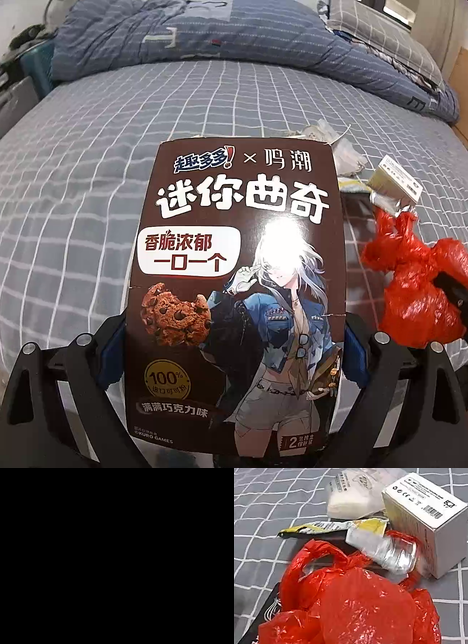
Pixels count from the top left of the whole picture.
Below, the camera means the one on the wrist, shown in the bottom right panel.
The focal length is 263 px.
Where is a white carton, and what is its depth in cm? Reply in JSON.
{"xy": [429, 520], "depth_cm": 19.2}
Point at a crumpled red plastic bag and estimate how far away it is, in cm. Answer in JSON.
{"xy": [362, 630], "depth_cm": 9.7}
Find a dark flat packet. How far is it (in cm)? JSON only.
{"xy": [251, 633], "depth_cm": 22.0}
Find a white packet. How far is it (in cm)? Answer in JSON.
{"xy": [353, 498], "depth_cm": 28.5}
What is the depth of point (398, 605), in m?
0.108
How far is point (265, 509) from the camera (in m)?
0.351
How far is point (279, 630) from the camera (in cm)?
12.5
